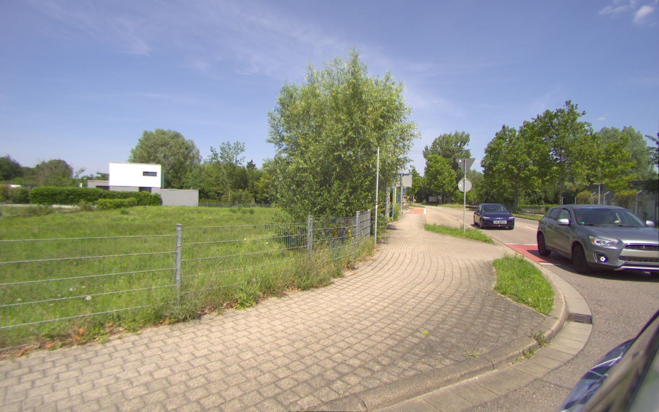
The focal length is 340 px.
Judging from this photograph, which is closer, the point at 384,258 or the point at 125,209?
the point at 384,258

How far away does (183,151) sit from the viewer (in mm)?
76461

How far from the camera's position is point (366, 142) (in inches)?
465

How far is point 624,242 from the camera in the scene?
7.28 metres

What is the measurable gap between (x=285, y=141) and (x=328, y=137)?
11.9 feet

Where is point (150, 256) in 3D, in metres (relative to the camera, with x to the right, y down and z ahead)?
(-6.11, 1.84, 11.92)

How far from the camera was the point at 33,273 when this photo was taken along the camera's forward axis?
336 inches

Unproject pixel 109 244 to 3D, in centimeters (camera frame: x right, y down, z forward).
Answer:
(-953, 183, 1507)

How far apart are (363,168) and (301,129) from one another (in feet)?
9.30

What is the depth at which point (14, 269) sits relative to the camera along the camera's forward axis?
978cm

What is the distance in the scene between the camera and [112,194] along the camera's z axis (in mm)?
51536

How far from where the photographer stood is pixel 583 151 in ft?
122

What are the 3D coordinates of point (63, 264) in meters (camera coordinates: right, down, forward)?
(-7.79, 1.79, 10.14)

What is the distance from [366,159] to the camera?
38.2 ft

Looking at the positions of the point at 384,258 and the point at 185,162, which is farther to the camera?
the point at 185,162

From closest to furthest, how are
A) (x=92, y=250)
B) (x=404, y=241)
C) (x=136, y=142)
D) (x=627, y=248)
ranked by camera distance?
(x=627, y=248) < (x=404, y=241) < (x=92, y=250) < (x=136, y=142)

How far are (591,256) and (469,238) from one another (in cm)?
642

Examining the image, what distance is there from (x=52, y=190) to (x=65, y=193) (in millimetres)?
1537

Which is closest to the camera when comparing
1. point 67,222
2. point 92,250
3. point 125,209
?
point 92,250

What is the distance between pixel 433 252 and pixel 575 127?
119 feet

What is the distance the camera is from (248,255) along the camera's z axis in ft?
37.7

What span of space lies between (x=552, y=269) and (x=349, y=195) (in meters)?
5.77

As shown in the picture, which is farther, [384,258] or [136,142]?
[136,142]
